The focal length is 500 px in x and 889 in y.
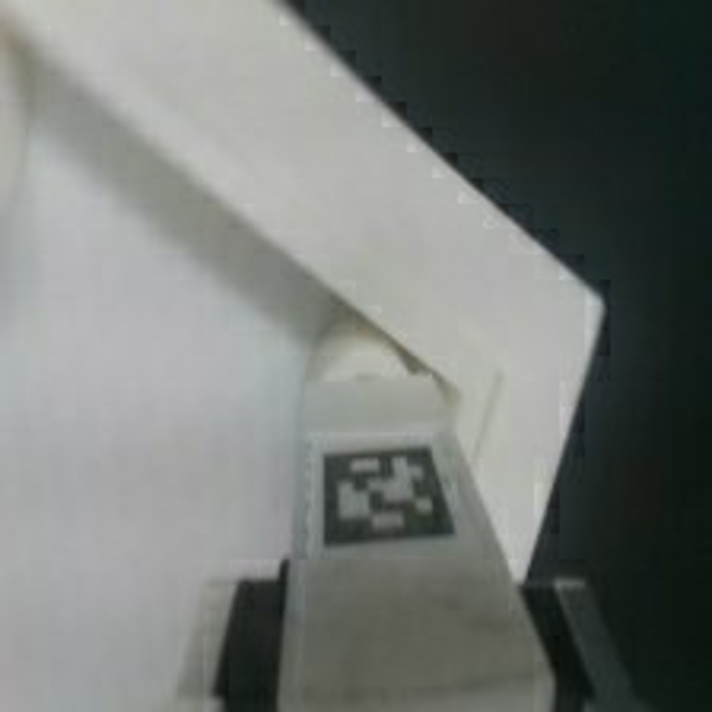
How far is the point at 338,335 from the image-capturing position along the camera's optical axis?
13.5cm

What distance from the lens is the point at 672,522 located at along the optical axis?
16.7 cm

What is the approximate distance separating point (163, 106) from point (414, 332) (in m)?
0.06

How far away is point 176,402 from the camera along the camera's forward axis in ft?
0.48

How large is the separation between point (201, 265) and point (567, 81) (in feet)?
0.36

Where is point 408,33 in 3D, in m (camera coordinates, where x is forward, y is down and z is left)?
(0.139, -0.049, -0.013)

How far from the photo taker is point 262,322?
14.5 centimetres

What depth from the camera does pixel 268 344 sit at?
0.478ft

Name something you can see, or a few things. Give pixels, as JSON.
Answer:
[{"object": "leg", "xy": [392, 503]}]

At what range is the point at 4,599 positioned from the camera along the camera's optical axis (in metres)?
0.15

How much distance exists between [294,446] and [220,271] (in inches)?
1.40

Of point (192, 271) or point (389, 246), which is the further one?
point (192, 271)

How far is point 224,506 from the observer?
150 mm

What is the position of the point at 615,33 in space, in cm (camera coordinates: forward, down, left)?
(14.5, -5.1, -7.3)

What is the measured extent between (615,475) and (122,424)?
152mm

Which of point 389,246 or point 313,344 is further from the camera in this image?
point 313,344

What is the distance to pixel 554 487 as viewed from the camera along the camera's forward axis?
162 mm
